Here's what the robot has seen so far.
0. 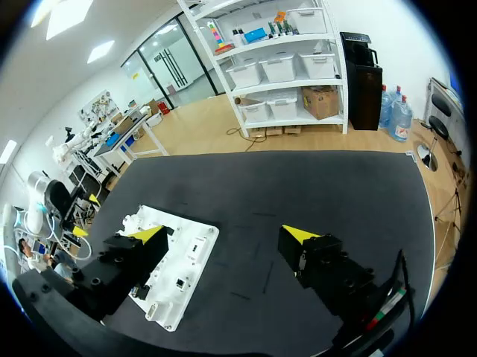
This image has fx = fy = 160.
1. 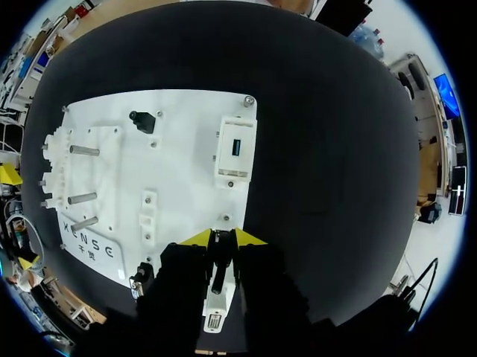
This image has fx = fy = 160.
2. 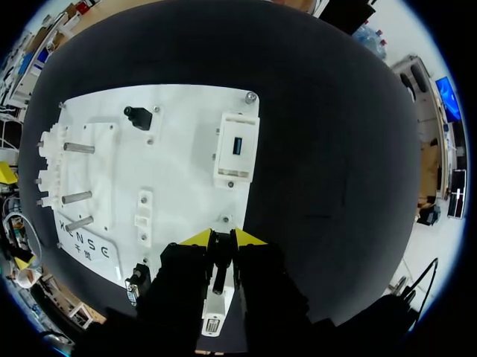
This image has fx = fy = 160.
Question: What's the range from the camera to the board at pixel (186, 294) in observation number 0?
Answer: About 0.22 metres.

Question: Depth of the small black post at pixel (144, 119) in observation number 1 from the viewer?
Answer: About 0.10 metres.

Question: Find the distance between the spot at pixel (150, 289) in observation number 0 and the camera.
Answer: About 0.24 metres.

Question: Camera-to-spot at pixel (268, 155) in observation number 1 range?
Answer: About 0.15 metres.

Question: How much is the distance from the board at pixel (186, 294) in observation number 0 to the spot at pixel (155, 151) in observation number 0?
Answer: About 2.32 metres.

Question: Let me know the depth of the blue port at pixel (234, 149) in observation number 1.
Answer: About 0.12 metres.

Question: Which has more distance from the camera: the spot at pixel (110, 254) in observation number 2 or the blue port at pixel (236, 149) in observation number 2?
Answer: The spot at pixel (110, 254) in observation number 2.

